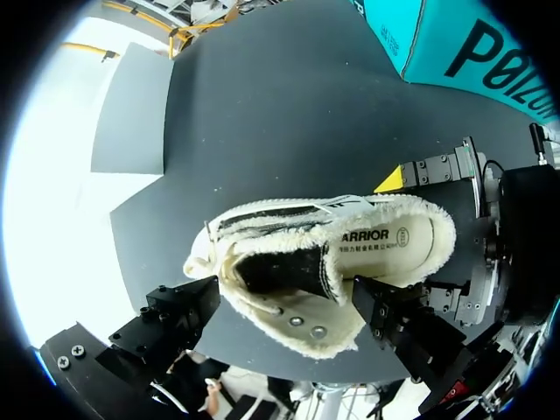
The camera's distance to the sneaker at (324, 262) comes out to 10 cm.
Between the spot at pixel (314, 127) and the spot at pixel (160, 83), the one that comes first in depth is the spot at pixel (314, 127).
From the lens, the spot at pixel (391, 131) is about 15 cm away.
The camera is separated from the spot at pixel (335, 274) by 10 cm.
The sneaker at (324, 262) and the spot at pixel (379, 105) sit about 17 cm from each other.
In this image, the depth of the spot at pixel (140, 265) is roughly 33 cm.
